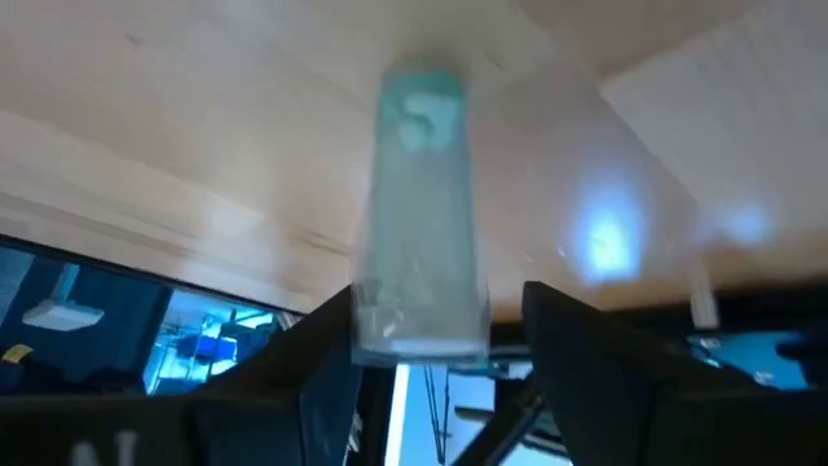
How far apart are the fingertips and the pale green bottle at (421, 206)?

3 cm

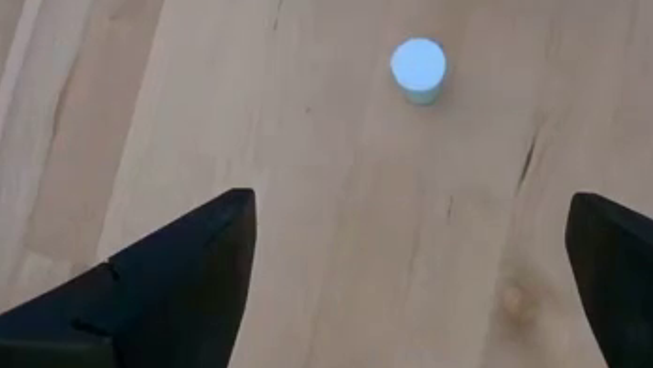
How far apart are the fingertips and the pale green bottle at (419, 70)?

20 cm

